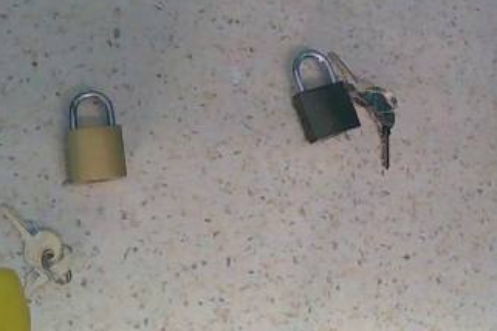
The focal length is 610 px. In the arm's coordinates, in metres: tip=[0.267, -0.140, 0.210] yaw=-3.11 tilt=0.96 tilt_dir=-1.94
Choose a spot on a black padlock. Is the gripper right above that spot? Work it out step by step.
Black padlock: pixel (327, 110)
Going straight down, the gripper lands at: (97, 316)
Gap right in the image ≈ 0.103 m
Gap up in the image ≈ 0.108 m
Image right, in the arm's axes = (cos(yaw), sin(yaw)) = (cos(-3.11), sin(-3.11)) = (-1.000, -0.032)
Image up, in the arm's axes = (-sin(yaw), cos(yaw)) = (0.032, -1.000)
Move = gap right × image right + gap up × image up = 0.103 × (-1.000, -0.032) + 0.108 × (0.032, -1.000) = (-0.100, -0.111) m
Target = tip + move = (0.267, -0.140) + (-0.100, -0.111) = (0.167, -0.251) m
Length of the move = √((-0.100)² + (-0.111)²) = 0.149 m
Lined up (within 0.02 m)? 0.149 ≥ 0.02, so no
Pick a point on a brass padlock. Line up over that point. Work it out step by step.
Brass padlock: pixel (95, 152)
Going straight down, the gripper lands at: (97, 316)
Gap right in the image ≈ -0.013 m
Gap up in the image ≈ 0.068 m
Image right, in the arm's axes = (cos(yaw), sin(yaw)) = (cos(-3.11), sin(-3.11)) = (-1.000, -0.032)
Image up, in the arm's axes = (-sin(yaw), cos(yaw)) = (0.032, -1.000)
Move = gap right × image right + gap up × image up = -0.013 × (-1.000, -0.032) + 0.068 × (0.032, -1.000) = (0.015, -0.068) m
Target = tip + move = (0.267, -0.140) + (0.015, -0.068) = (0.282, -0.208) m
Length of the move = √(0.015² + (-0.068)²) = 0.070 m
Lined up to begin with (within 0.02 m)? 0.070 ≥ 0.02, so no
